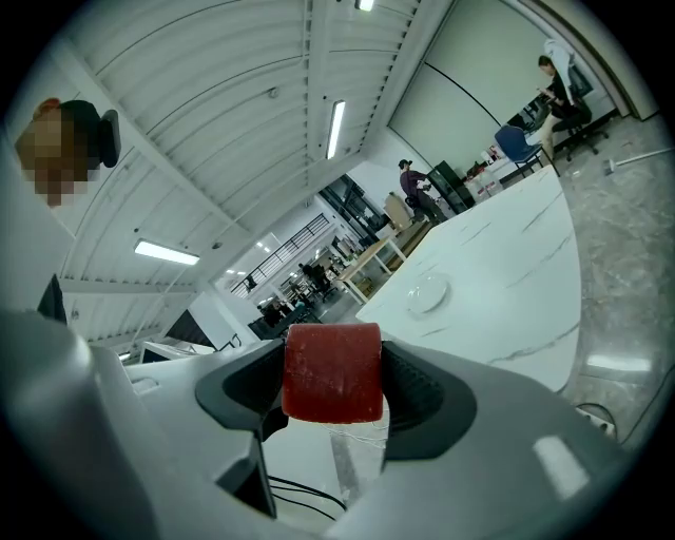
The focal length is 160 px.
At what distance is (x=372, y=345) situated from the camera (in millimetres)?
86

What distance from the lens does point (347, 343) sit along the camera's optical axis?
0.087 m

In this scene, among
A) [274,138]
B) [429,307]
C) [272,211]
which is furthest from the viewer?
[272,211]

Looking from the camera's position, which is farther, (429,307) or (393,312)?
(393,312)

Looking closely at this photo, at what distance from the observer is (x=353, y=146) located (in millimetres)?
3580

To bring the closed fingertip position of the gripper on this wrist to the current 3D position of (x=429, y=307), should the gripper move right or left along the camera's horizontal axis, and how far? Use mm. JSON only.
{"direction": "right", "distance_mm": 236}

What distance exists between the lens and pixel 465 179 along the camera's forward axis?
2411mm

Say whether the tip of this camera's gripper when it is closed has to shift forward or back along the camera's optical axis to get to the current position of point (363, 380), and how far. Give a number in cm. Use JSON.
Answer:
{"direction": "back", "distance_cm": 2.7}

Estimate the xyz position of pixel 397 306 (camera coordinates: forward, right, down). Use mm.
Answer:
(502, 208, 144)

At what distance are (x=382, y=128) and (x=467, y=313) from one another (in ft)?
14.454

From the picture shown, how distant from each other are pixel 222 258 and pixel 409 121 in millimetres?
5061

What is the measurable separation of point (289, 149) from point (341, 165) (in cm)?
201.3

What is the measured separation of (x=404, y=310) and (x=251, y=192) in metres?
2.956

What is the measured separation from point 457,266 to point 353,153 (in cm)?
474.2

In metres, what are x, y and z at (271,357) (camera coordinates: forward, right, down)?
(0.079, -0.036, 0.053)

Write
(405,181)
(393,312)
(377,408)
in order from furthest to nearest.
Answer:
(405,181) > (393,312) > (377,408)

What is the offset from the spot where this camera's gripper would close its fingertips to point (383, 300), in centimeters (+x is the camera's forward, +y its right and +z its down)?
(52.6, 20.8, 9.9)

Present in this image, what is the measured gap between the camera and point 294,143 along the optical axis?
2.235 m

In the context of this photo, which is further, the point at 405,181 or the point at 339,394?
the point at 405,181

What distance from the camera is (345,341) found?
0.088 metres

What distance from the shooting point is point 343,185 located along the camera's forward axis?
5217 mm

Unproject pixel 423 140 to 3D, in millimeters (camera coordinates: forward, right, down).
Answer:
(2693, 1929, -2665)

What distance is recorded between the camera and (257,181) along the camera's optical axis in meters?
2.373

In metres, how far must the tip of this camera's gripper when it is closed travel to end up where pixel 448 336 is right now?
0.271

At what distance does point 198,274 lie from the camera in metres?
2.885

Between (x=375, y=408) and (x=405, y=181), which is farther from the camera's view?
(x=405, y=181)

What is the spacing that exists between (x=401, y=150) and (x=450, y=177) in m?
1.445
